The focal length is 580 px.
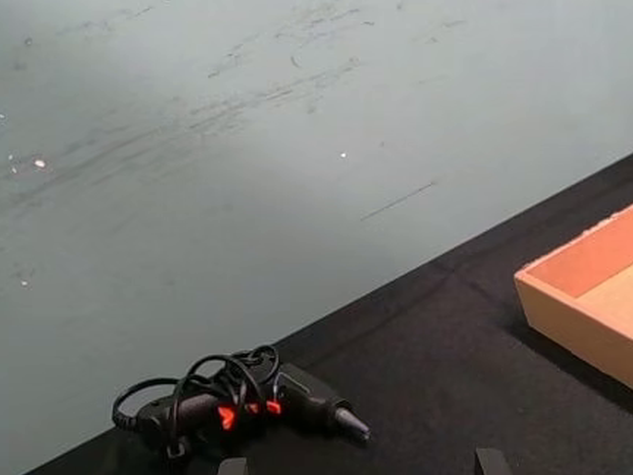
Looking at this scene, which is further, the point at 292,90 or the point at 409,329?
the point at 292,90

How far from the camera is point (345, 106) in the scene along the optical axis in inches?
27.95

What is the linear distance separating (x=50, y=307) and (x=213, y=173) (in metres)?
0.246

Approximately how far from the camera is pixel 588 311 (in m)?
0.291

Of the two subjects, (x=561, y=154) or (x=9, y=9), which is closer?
(x=9, y=9)

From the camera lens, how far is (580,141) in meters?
0.817

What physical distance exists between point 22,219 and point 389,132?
441 mm

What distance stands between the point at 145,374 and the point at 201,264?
16.2 cm

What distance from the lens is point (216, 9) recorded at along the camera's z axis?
2.107 feet

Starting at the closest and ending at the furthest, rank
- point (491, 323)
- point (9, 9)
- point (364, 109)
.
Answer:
point (491, 323) → point (9, 9) → point (364, 109)

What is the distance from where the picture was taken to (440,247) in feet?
2.638

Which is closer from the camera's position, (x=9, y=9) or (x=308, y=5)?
(x=9, y=9)

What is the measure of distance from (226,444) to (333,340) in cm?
10.9

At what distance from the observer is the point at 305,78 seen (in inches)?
27.09

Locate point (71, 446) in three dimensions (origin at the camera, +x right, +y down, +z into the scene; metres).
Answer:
(-0.313, 0.267, 0.741)

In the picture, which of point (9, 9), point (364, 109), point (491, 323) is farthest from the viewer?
point (364, 109)

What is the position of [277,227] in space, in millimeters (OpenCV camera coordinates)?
(-48, -12, 730)

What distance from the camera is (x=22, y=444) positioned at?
72.2 cm

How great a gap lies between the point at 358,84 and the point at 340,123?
5.2 centimetres

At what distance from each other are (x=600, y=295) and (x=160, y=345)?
1.777ft

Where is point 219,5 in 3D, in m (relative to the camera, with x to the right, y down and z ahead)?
(-0.107, -0.255, 0.642)

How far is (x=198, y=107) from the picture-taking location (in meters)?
0.666

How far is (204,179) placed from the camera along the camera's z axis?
690mm
